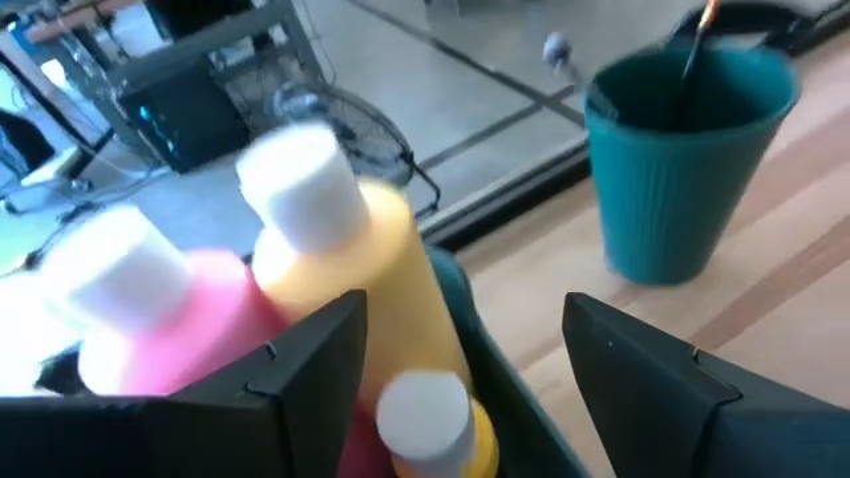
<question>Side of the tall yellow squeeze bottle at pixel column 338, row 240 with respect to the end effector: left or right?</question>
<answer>left</answer>
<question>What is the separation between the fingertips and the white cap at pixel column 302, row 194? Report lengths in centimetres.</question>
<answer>5.1</answer>
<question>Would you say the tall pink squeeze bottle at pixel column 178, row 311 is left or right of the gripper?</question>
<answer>left</answer>
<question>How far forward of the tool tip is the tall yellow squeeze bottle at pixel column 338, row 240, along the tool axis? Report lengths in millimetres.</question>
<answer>8</answer>
